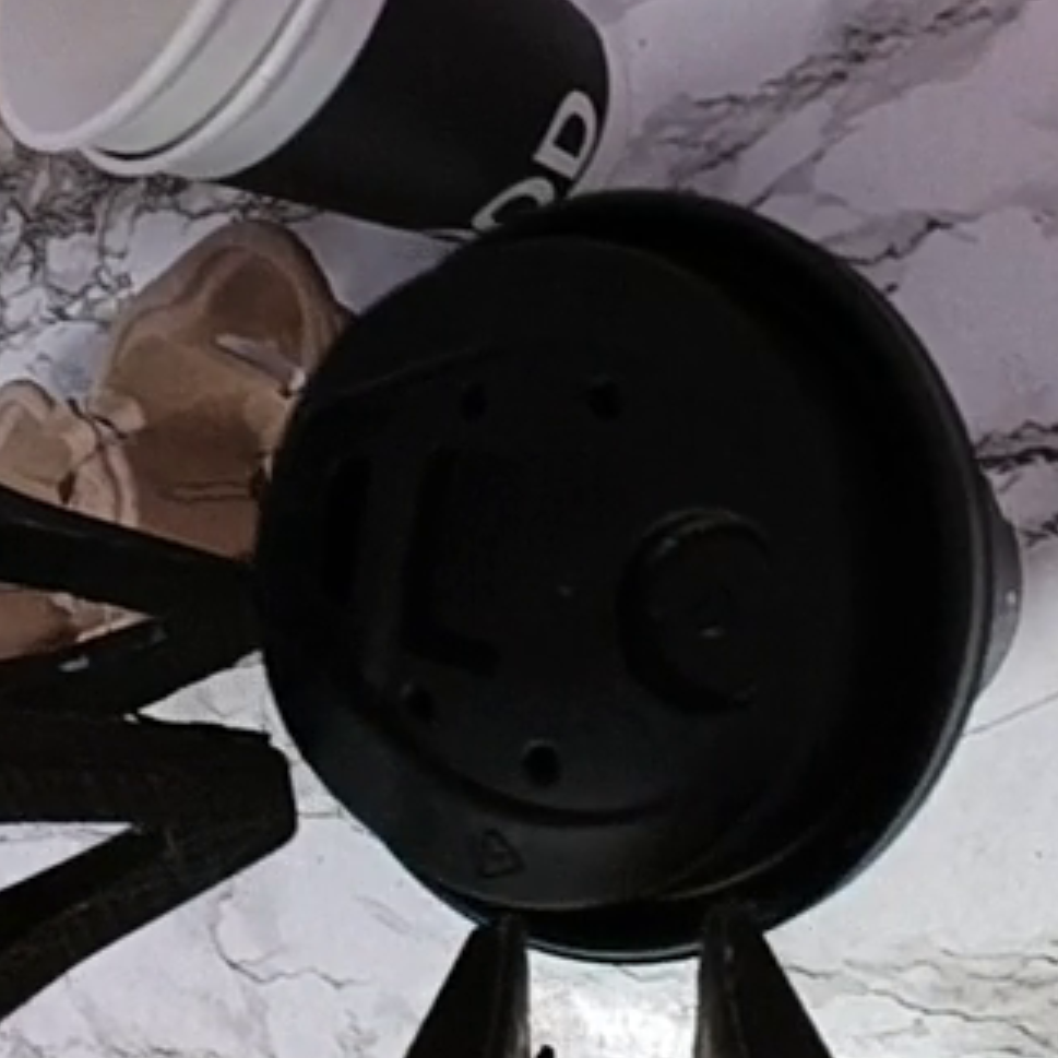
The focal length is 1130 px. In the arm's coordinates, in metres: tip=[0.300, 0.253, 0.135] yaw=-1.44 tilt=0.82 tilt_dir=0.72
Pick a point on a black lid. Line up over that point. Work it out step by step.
Black lid: pixel (637, 561)
Spot straight below the gripper: (684, 931)
Gap right in the picture ≈ -0.002 m
Gap up in the picture ≈ 0.039 m
Picture right, in the arm's axes = (cos(yaw), sin(yaw)) = (cos(-1.44), sin(-1.44)) = (0.130, -0.991)
Picture up, in the arm's axes = (-sin(yaw), cos(yaw)) = (0.991, 0.130)
Move = gap right × picture right + gap up × picture up = -0.002 × (0.130, -0.991) + 0.039 × (0.991, 0.130) = (0.038, 0.007) m
New position = tip + move = (0.300, 0.253) + (0.038, 0.007) = (0.338, 0.260) m
Distance to move = √(0.038² + 0.007²) = 0.039 m
Already lined up (within 0.02 m)? 0.039 ≥ 0.02, so no
